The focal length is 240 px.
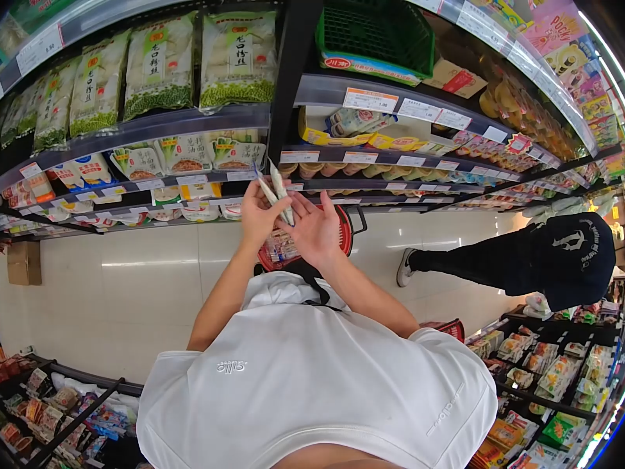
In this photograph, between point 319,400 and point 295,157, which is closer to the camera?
point 319,400

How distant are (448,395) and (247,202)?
41.9 centimetres

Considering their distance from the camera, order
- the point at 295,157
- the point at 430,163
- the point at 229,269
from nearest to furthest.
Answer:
the point at 229,269 < the point at 295,157 < the point at 430,163

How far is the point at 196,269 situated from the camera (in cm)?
127.1

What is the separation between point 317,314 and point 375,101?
370 millimetres

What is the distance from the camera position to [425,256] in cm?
136.2

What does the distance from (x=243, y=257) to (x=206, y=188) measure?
0.503 m

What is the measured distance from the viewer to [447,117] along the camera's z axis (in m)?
0.381

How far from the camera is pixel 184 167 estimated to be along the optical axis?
1.828 ft

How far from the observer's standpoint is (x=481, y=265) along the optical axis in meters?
1.049

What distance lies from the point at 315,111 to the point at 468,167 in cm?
57.7

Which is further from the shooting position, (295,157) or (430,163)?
(430,163)

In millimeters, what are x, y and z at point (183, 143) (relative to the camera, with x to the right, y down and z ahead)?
(-316, -225, 500)

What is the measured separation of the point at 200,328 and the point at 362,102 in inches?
19.36

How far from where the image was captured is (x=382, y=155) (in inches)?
23.92

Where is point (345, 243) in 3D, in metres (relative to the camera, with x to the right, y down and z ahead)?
(0.167, 0.043, 1.191)

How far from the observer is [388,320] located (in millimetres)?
417

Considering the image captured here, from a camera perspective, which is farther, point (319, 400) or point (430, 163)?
point (430, 163)

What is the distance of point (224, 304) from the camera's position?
0.411m

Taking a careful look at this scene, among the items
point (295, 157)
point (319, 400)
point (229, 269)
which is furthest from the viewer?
point (295, 157)

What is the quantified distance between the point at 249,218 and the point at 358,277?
0.736 feet

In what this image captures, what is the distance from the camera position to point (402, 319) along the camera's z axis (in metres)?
0.420

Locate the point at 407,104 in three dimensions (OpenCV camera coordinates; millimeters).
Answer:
(170, -229, 355)
